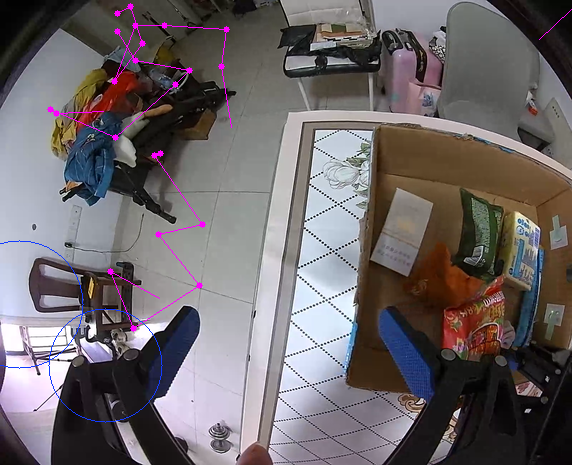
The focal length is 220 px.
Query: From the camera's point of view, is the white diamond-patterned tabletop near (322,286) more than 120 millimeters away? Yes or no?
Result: yes
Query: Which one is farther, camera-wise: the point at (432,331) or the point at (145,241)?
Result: the point at (145,241)
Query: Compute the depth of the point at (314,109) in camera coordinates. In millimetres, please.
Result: 1152 millimeters
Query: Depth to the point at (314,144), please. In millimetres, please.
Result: 329 millimeters
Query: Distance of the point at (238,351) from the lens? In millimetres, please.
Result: 1088 millimeters
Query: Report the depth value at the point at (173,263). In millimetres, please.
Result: 1311 millimeters
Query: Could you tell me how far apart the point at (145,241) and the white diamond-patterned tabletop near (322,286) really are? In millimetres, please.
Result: 1627 millimeters
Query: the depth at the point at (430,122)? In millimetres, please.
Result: 266 millimeters
